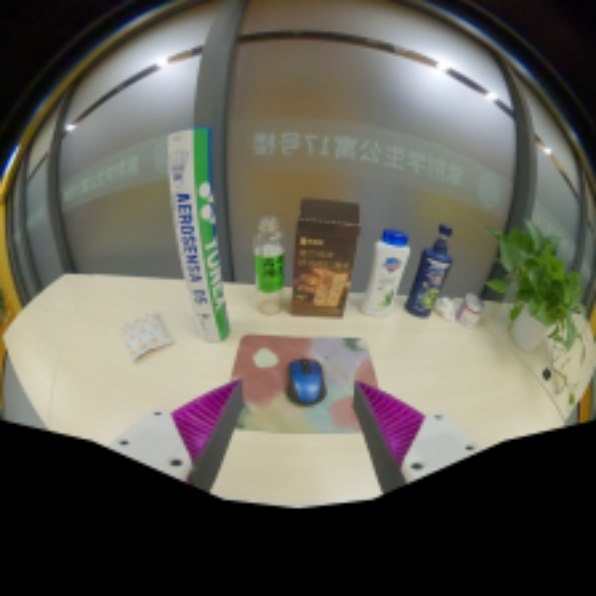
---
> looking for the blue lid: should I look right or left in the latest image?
Right.
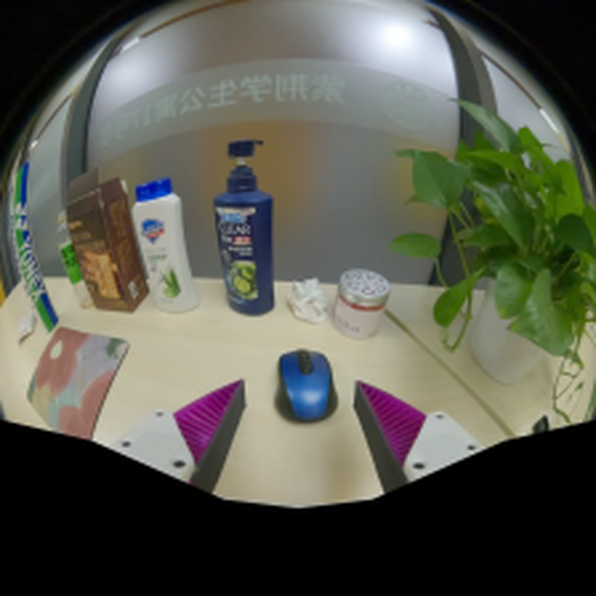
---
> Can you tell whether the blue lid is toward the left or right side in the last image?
Left.
